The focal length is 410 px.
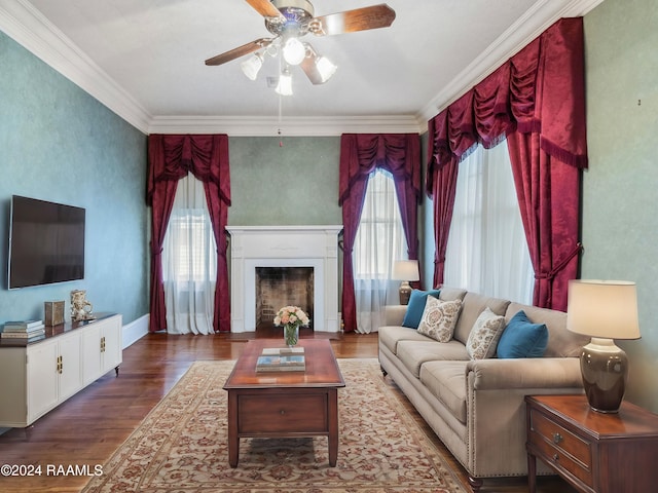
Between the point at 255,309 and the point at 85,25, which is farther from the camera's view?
the point at 255,309

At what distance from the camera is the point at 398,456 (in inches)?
103

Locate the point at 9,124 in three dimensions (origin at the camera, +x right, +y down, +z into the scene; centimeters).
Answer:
(-250, -95, 324)

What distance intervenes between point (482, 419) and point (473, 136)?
3.20 m

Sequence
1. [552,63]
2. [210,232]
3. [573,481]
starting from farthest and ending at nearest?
[210,232] > [552,63] > [573,481]

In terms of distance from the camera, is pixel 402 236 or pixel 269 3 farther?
pixel 402 236

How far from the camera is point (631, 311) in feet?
6.45

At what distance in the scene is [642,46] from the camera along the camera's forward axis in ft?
7.99

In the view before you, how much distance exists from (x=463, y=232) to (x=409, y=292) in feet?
3.36

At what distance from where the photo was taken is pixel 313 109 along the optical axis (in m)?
5.75

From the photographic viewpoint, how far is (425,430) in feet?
9.82

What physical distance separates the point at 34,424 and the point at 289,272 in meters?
3.86

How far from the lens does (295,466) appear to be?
2492mm

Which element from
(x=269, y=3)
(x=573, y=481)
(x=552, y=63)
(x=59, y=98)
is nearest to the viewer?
(x=573, y=481)

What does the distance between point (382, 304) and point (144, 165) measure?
13.5 ft

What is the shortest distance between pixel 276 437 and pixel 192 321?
4092 millimetres

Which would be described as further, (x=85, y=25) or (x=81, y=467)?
(x=85, y=25)

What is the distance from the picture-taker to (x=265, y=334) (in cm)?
603

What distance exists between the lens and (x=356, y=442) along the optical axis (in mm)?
2807

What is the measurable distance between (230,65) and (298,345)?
2.92 meters

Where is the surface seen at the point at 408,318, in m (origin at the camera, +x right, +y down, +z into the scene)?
(0.82, 0.75, 4.27)

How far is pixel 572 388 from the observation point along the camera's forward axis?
2.28m

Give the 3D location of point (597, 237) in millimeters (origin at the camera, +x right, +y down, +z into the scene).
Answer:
(1801, -59, 2773)
